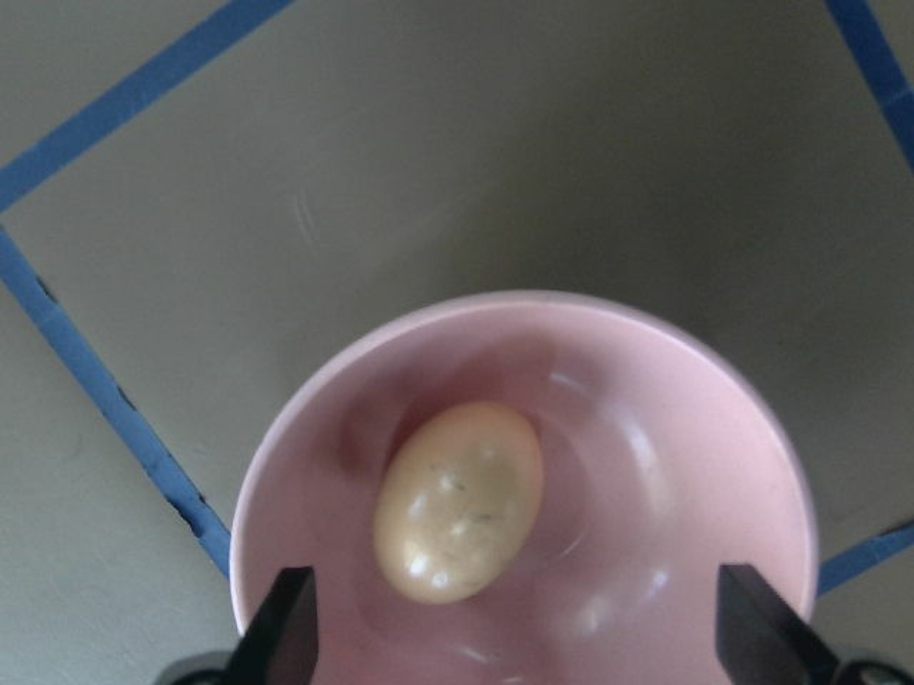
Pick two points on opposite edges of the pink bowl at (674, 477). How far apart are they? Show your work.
Physical span ≈ 12.9 cm
Edge pixels: (242, 488), (806, 488)
Span in pixels = 806 - 242 = 564 px
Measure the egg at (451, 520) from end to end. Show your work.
Physical span ≈ 5.7 cm
Edge pixels: (424, 602), (491, 403)
Span in pixels = √((491 - 424)² + (602 - 403)²) = 210 px
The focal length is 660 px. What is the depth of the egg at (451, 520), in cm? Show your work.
Depth = focal length · physical span / span in pixels = 660 · 5.7 / 210 = 17.9 cm
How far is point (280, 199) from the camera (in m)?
0.19
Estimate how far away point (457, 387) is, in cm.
18.6
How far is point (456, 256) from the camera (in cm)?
19.3
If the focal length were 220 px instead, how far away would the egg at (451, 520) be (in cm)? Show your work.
Depth = focal length · physical span / span in pixels = 220 · 5.7 / 210 = 6.0 cm
